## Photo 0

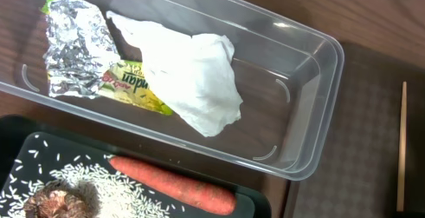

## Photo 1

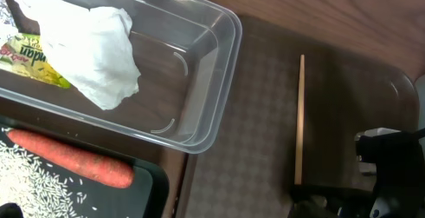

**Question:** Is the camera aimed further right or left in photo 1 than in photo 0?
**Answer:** right

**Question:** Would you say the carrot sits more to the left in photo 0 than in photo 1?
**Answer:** no

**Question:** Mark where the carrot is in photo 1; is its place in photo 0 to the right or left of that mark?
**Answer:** right

